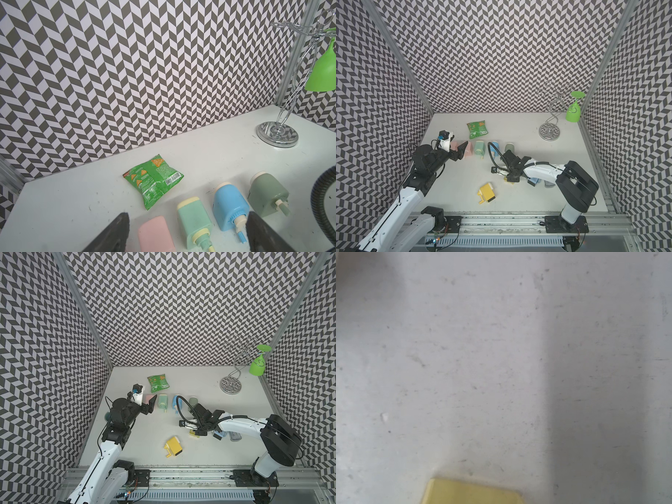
Q: how far apart point (521, 423) and point (626, 479)
[centimeters] Number only.
A: 7
Q: Depth to point (559, 311), please. [centimeters] Number only.
A: 12
Q: More than 5 cm between the camera and point (575, 495)? Write 1 for yes and 0 for no.
A: 1
Q: How far is point (521, 423) from where the picture was taken? [centimeters] Number only.
A: 12
Q: So how far away from us is point (437, 286) in this picture? [centimeters] Number only.
A: 10
